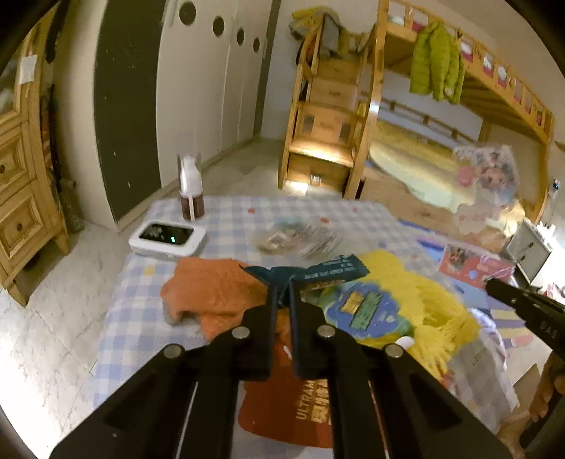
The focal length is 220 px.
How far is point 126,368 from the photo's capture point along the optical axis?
12.0 cm

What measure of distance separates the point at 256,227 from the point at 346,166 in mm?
1190

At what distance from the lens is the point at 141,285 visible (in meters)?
0.19

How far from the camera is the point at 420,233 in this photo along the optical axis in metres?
1.19

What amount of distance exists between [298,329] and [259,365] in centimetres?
2.4

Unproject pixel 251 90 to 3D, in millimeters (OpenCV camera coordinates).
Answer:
(-296, -1466, 1777)

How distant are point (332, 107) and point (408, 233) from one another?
1.50 metres

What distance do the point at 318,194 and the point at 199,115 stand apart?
954 mm

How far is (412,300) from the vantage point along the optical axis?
0.528 feet

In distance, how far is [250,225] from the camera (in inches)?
11.67

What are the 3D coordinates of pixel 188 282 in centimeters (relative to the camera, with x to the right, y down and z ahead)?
(-7.6, 3.5, 16.3)

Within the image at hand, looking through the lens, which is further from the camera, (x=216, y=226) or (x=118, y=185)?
(x=118, y=185)

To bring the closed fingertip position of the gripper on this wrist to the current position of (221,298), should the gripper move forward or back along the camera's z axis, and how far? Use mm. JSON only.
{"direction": "forward", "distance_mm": 21}

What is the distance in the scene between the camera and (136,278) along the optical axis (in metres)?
0.20

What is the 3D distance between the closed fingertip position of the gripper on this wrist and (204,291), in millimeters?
63

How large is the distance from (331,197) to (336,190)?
0.307 ft

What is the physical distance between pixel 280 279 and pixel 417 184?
1301 millimetres

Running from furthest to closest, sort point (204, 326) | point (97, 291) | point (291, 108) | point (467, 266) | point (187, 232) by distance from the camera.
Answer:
point (291, 108)
point (97, 291)
point (187, 232)
point (467, 266)
point (204, 326)

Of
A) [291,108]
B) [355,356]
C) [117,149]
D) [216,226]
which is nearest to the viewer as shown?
[355,356]

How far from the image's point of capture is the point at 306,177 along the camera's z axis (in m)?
1.42

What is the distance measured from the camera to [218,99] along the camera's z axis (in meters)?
1.31

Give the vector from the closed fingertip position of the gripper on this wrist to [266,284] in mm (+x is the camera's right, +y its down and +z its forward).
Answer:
(-9, -6, 4)

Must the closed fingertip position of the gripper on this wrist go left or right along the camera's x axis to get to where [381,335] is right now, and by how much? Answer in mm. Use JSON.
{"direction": "right", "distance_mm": 74}

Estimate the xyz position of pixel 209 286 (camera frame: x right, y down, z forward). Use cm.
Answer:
(-5.5, 3.7, 15.9)

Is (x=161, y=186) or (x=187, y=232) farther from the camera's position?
(x=161, y=186)

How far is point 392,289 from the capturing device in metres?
0.17

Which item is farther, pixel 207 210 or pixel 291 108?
pixel 291 108
